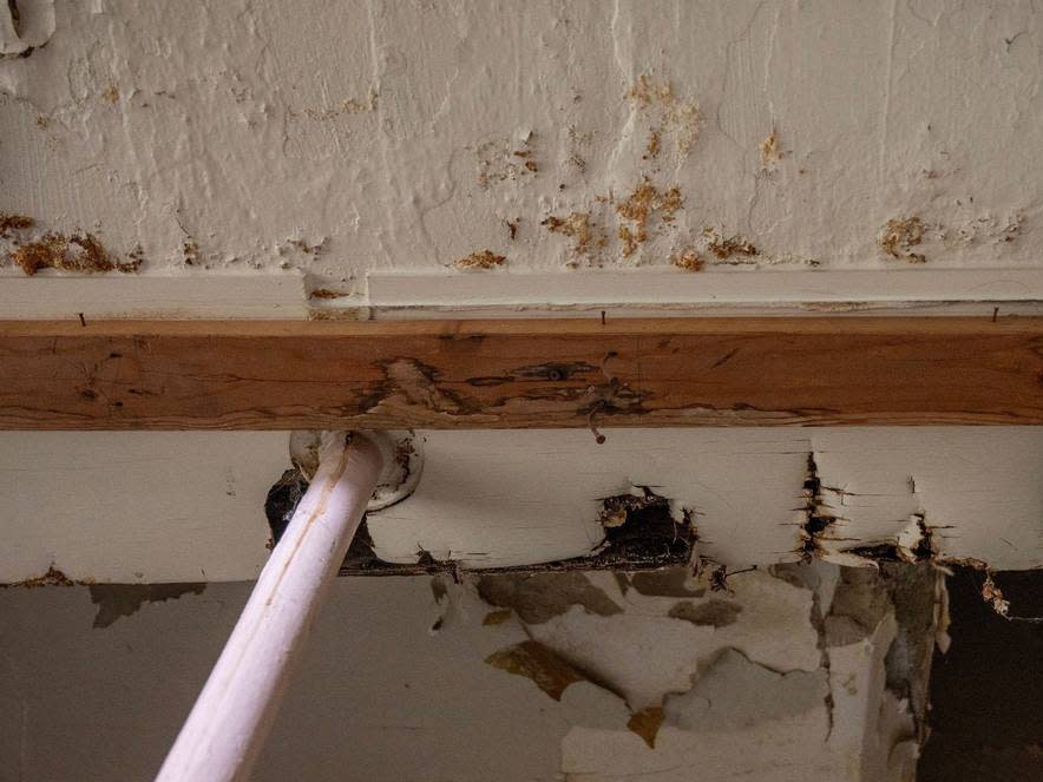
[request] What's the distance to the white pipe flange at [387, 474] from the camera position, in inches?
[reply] Around 28.7 inches.
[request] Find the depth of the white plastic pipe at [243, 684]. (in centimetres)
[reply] Around 56.7 centimetres.
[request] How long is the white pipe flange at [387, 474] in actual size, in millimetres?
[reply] Around 77 millimetres.
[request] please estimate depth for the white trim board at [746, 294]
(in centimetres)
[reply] Around 68.3 centimetres.
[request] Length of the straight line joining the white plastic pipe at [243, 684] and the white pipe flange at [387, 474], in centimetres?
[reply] Around 18.8 centimetres.
